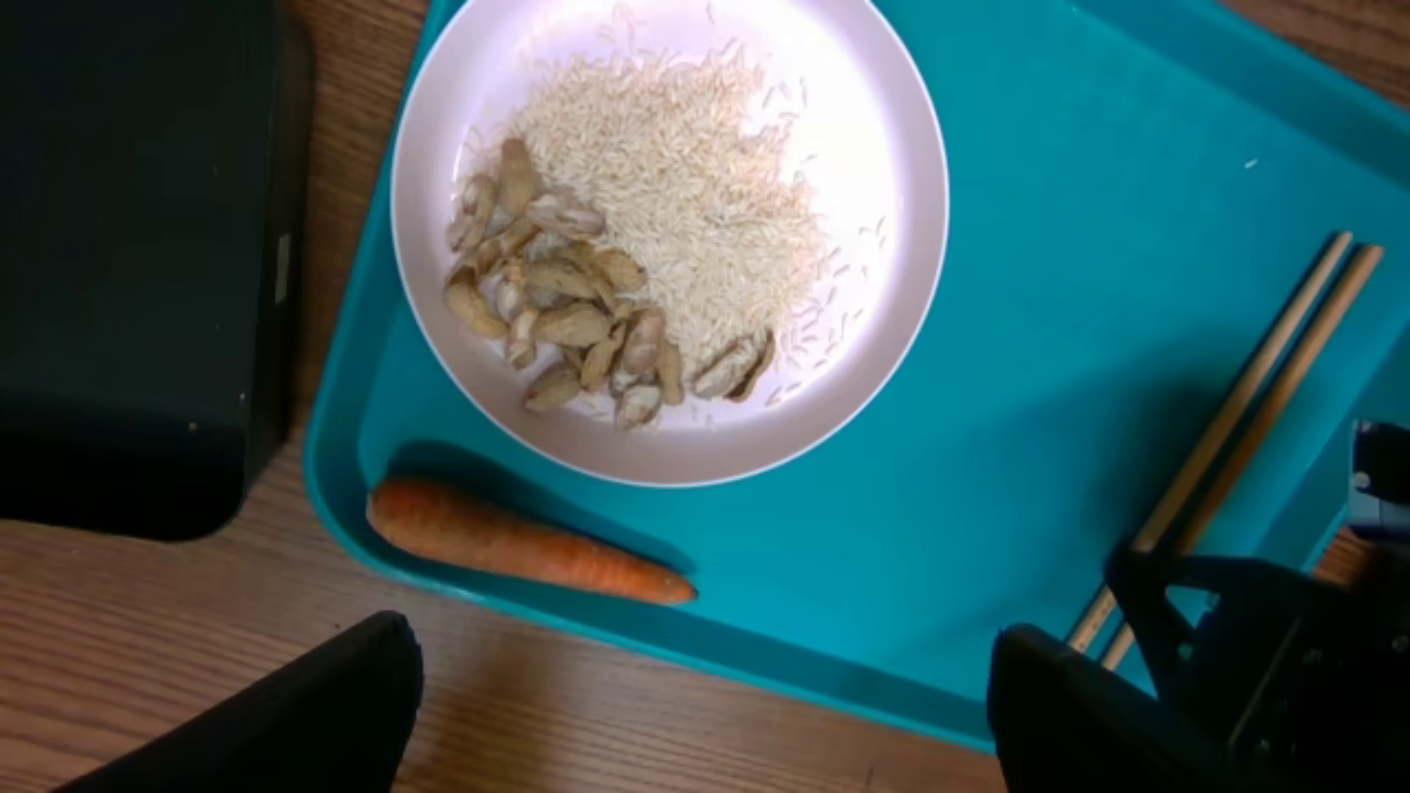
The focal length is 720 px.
Input: Before I pick it up, is the carrot at column 448, row 527 wider than 2 in?
Options: No | Yes
Output: No
Input: How long does the carrot at column 448, row 527 measure from end to end?
Options: 5 in | 2 in
Output: 5 in
